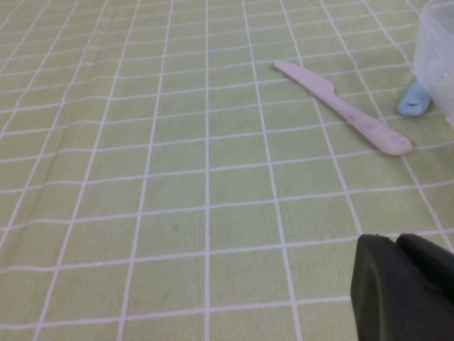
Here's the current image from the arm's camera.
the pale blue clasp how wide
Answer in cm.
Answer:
The estimated width of the pale blue clasp is 2.4 centimetres.
